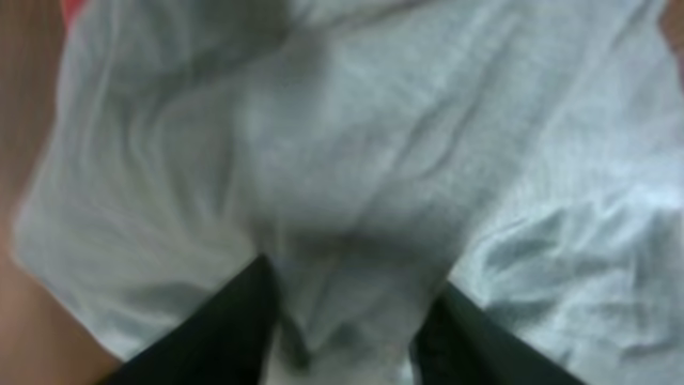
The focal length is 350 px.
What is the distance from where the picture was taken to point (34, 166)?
1.016 feet

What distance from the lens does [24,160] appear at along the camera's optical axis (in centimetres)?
31.3

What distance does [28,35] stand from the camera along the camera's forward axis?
27.7cm

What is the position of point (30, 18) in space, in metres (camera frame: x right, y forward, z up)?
(-0.244, 0.273, 0.137)

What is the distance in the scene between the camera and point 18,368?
1.285ft

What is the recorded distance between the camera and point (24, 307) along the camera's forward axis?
363mm

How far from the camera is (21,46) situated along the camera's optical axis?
0.28 metres

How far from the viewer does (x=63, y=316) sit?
34.8 cm

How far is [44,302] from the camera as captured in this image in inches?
13.84

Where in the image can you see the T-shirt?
(353, 139)
